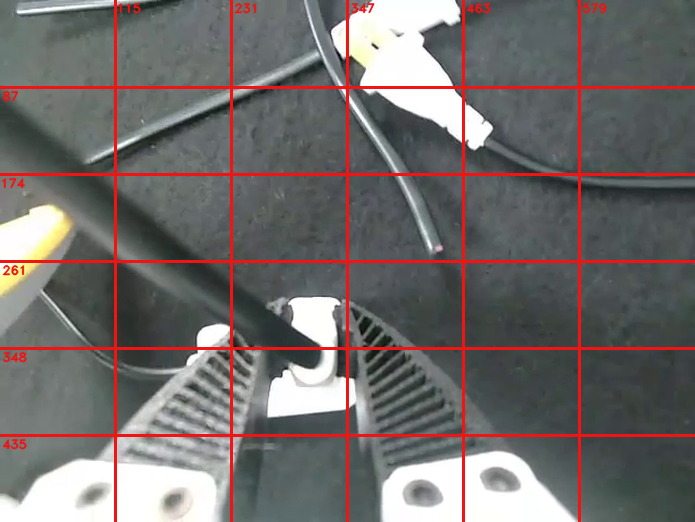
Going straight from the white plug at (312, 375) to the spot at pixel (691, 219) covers 4.3 inches.
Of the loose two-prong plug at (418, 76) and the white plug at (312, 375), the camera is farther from the loose two-prong plug.
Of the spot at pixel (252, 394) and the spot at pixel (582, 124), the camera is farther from the spot at pixel (582, 124).
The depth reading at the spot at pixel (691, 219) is 5.3 inches.
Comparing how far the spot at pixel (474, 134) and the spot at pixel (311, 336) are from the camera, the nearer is the spot at pixel (311, 336).
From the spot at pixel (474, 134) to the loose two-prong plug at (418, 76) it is 0.9 inches.
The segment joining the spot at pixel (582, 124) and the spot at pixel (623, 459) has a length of 3.7 inches.
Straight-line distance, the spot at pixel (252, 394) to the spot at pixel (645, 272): 4.4 inches.
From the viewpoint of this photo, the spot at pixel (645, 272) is 5.4 inches away.
